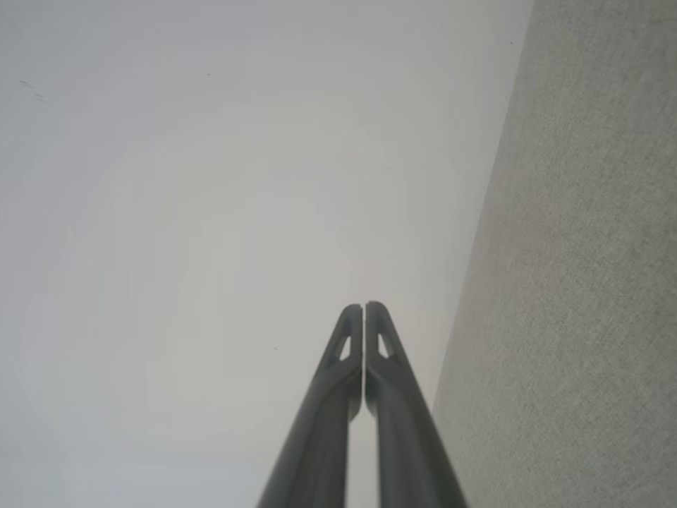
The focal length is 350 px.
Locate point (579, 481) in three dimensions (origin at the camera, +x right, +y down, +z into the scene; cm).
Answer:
(14.6, 13.8, 19.9)

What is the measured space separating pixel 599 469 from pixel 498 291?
175 millimetres

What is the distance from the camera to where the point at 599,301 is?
186 mm

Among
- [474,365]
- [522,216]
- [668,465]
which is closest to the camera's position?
[668,465]

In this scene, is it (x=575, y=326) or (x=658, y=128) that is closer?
(x=658, y=128)

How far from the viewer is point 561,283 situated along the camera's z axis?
22.4 cm

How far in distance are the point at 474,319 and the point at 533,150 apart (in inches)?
8.36

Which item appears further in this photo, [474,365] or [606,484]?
[474,365]

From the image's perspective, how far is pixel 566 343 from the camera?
215mm

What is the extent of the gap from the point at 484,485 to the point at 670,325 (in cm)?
28.9

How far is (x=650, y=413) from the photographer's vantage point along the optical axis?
15.1 cm

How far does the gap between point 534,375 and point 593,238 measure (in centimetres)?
11.6

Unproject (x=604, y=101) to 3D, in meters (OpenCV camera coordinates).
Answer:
(0.154, -0.089, 0.190)

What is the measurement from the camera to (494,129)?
0.535 m

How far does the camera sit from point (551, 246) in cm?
23.8

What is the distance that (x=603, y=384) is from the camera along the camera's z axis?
182mm

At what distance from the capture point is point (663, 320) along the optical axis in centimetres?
14.5

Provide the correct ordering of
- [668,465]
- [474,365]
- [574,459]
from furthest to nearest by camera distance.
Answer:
1. [474,365]
2. [574,459]
3. [668,465]

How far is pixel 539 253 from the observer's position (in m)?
0.256

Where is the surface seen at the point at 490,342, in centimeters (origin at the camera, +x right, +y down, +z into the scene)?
(15.5, 9.0, 34.8)

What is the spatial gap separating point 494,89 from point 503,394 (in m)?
0.434

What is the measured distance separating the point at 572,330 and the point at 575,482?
0.305 ft

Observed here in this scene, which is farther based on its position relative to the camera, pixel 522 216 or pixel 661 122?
pixel 522 216
